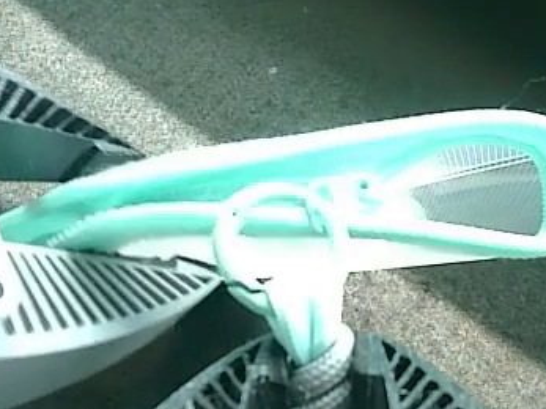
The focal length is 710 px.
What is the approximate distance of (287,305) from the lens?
0.132m

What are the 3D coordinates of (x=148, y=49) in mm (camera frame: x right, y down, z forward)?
(-66, -84, 406)

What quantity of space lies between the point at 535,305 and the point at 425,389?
25.4cm

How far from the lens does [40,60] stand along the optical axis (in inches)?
15.79

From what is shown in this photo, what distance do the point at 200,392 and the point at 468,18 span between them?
0.362 m

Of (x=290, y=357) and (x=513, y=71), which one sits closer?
(x=290, y=357)

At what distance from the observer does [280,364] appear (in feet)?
0.428

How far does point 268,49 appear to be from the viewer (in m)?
0.409

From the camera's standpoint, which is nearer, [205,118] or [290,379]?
[290,379]

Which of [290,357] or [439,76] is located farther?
[439,76]

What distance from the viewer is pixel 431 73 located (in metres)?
0.403

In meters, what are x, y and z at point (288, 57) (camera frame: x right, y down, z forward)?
(0.009, -0.082, 0.406)

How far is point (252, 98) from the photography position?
39.3 centimetres

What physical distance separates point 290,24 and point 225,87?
0.189ft

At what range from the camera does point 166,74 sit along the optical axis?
399 mm

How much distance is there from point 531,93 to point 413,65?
0.230ft

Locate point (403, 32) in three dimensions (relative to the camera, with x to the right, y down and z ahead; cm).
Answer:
(7.6, -10.1, 41.7)

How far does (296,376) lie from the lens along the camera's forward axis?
129 mm

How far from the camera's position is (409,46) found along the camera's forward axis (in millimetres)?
412

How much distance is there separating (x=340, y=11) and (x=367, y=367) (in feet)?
1.100

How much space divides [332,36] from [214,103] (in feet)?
0.265
